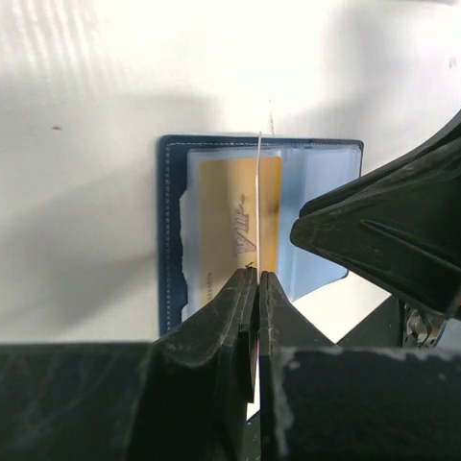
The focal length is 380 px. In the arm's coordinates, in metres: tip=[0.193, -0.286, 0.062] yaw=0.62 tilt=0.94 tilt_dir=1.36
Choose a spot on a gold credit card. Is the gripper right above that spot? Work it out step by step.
Gold credit card: at (228, 216)
Going straight down, the gripper lands at: (190, 244)
Offset right in the picture: about 0.022 m
Offset up in the picture: about 0.010 m
Picture right, in the arm's axes = (cos(yaw), sin(yaw)) = (cos(0.62), sin(0.62)) = (0.814, 0.581)
Picture up, in the arm's axes = (-sin(yaw), cos(yaw)) = (-0.581, 0.814)
Move = offset right * picture right + offset up * picture up = 0.022 * (0.814, 0.581) + 0.010 * (-0.581, 0.814) = (0.012, 0.021) m
Goal = tip + move = (0.193, -0.286) + (0.012, 0.021) = (0.205, -0.265) m
Length of the move = sqrt(0.012^2 + 0.021^2) = 0.024 m
Lined up (within 0.02 m)? 0.024 >= 0.02, so no
